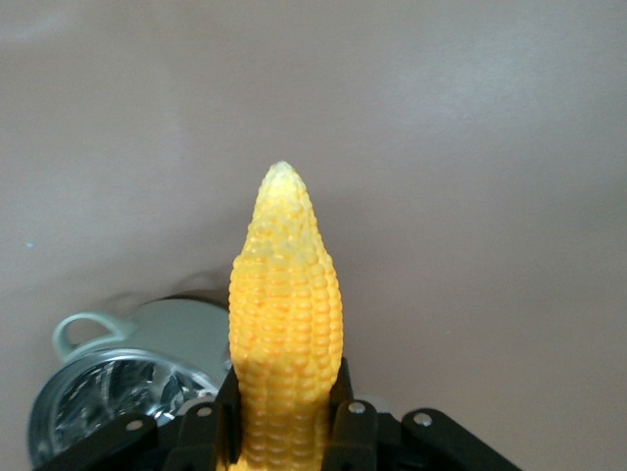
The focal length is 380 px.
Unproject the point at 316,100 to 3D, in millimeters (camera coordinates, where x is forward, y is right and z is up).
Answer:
(396, 1, 143)

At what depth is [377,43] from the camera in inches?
14.89

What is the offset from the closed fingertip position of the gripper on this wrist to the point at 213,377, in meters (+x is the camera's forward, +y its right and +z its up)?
(0.171, -0.080, -0.065)

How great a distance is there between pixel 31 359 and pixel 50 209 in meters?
0.211

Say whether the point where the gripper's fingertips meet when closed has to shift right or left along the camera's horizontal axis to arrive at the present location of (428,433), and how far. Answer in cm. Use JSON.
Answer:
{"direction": "right", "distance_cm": 4.1}

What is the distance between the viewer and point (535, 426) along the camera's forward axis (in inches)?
17.91

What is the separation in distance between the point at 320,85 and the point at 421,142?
121 millimetres

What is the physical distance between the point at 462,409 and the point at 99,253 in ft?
1.582

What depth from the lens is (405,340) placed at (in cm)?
44.6

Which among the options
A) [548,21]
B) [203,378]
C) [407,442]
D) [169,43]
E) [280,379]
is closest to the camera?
[407,442]

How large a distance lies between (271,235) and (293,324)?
31 mm

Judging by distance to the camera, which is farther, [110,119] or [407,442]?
[110,119]

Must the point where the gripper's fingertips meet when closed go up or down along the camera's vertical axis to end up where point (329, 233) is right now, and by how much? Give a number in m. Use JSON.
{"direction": "up", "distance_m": 0.064}

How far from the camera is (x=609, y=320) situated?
418 millimetres

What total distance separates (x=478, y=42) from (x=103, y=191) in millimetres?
437

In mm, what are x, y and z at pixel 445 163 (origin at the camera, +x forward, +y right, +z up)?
(398, 136, 77)

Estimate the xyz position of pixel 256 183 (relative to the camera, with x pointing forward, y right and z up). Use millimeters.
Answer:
(422, -66, 60)

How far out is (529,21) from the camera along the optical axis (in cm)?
36.1

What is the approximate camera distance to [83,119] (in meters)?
0.424

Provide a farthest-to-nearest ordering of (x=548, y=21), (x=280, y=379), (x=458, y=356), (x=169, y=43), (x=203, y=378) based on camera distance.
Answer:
(x=458, y=356) > (x=169, y=43) > (x=548, y=21) > (x=203, y=378) > (x=280, y=379)

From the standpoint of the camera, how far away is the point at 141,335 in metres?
0.355

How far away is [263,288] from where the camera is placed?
129 mm

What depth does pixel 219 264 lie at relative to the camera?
448 millimetres

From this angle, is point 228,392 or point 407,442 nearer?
point 407,442

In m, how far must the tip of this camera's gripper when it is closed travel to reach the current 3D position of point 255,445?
0.039

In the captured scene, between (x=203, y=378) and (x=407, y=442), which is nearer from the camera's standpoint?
(x=407, y=442)

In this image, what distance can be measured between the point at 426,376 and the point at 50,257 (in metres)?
0.484
